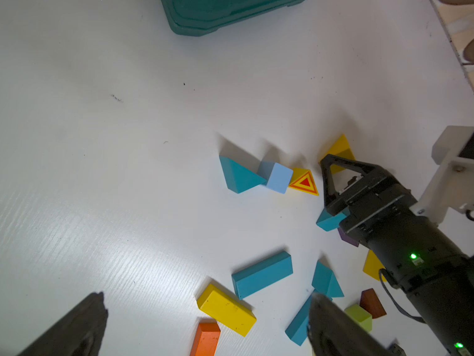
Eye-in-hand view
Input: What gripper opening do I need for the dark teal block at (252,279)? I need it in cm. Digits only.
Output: 3.3
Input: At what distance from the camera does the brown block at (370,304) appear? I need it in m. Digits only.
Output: 0.377
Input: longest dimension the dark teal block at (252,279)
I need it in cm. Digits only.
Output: 9.1
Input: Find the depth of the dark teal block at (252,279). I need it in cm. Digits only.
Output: 28.3
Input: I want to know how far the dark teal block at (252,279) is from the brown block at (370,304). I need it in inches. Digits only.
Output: 10.5
